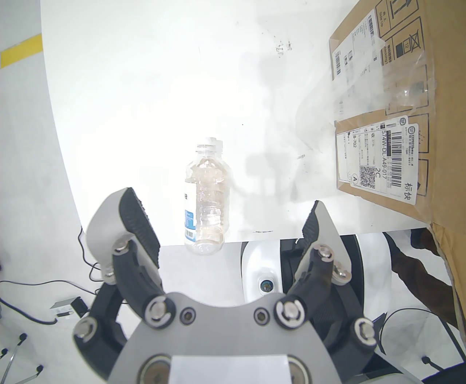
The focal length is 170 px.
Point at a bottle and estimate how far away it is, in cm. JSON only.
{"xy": [206, 186], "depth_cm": 26.9}
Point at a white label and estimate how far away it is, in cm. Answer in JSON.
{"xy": [382, 156], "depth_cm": 18.6}
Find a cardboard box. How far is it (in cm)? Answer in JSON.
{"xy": [408, 91], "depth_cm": 14.2}
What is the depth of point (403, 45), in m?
0.137
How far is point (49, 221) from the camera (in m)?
1.064
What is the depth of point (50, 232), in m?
1.077
